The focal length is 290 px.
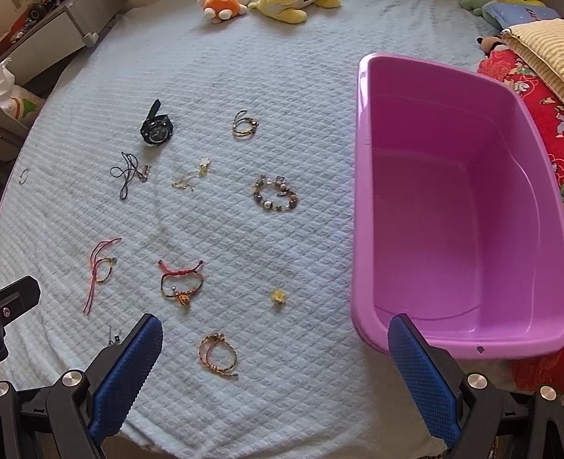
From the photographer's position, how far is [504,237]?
324 millimetres

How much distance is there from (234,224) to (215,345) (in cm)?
18.3

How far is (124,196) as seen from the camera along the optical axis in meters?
0.498

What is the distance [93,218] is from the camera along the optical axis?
489 millimetres

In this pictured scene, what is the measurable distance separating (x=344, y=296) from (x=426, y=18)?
2.896 ft

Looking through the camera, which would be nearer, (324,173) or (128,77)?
(324,173)

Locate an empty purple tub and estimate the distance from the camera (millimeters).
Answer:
(458, 206), 416 millimeters

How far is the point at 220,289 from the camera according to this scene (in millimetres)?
409

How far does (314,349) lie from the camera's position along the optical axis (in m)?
0.362

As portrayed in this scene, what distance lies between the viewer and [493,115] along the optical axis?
1.068 ft

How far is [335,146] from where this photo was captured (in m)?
0.482

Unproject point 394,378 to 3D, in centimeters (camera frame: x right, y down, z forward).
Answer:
(15.3, 19.9, 33.3)

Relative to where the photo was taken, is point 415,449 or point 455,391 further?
point 415,449

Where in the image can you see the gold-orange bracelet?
(218,354)

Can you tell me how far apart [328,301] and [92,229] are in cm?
45.6

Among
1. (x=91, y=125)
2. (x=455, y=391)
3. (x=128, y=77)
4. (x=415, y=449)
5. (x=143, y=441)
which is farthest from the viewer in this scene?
(x=128, y=77)

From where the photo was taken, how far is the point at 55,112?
674 mm

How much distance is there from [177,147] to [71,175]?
0.982ft

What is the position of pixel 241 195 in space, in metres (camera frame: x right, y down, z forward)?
(-0.065, -0.056, 0.465)
